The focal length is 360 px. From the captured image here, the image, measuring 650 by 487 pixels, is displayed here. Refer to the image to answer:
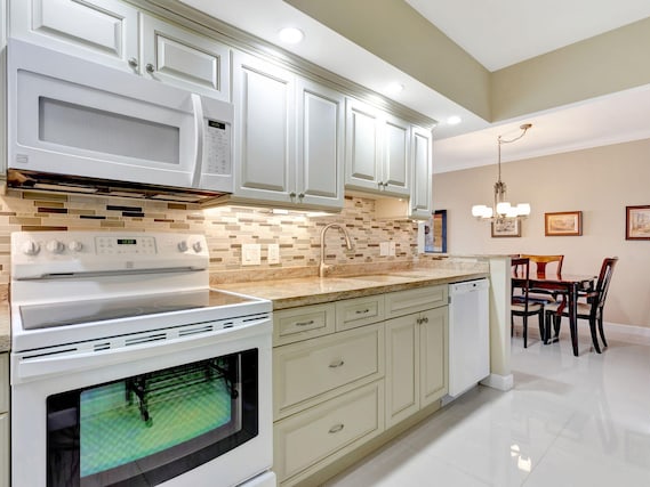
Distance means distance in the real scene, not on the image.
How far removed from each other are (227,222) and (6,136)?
102 centimetres

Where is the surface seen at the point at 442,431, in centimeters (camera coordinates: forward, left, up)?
(219, -71, -115)

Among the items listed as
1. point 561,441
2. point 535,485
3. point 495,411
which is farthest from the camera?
point 495,411

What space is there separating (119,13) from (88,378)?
1.34 m

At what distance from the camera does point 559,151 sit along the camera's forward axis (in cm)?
512

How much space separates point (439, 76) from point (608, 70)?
3.78 ft

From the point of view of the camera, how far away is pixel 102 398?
1.06m

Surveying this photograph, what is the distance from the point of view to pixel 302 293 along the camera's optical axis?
1.62 meters

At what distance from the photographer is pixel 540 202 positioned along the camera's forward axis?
5282 millimetres

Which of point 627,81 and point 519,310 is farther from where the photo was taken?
point 519,310

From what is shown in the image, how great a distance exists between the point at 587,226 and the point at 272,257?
4700mm

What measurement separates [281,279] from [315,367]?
71 cm

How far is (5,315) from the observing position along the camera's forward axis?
1.15 m

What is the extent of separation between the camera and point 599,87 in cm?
247

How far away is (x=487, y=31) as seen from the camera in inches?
98.3

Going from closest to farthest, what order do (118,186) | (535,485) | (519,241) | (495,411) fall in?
(118,186) < (535,485) < (495,411) < (519,241)

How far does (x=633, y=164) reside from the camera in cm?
456

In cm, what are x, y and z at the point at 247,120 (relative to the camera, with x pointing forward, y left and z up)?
(174, 38, 60)

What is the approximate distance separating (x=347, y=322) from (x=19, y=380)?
1.24 metres

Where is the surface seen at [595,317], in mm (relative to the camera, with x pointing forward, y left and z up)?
(3865, -2881, -791)

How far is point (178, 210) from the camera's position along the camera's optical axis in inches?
71.7

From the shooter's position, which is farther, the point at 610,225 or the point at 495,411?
the point at 610,225

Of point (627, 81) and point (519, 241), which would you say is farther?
point (519, 241)
